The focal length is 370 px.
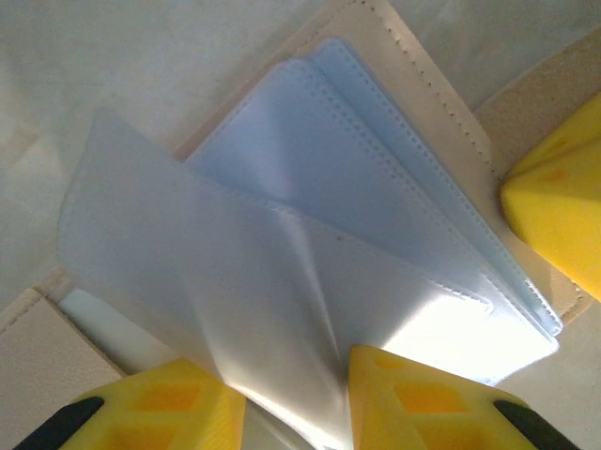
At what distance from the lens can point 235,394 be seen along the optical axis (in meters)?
0.078

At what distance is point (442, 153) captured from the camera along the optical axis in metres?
0.092

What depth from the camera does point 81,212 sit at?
85mm

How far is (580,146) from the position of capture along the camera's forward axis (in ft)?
0.248

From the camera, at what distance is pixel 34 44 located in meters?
0.079

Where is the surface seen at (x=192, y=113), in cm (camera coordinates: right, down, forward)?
(-2.3, -2.6, 8.5)

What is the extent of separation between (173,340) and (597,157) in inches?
3.86

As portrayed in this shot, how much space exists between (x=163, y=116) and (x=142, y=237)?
28 mm

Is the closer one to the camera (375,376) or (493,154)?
(375,376)

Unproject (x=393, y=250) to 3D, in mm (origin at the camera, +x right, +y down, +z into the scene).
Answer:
(24, 6, 90)

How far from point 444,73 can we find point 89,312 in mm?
105

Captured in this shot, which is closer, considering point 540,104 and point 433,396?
point 433,396

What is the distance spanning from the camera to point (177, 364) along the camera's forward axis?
7.9 centimetres

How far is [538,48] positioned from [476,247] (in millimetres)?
51

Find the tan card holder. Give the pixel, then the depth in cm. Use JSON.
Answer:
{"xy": [413, 70], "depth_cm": 8.8}

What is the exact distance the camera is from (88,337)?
0.301 ft

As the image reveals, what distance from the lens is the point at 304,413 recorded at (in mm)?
89
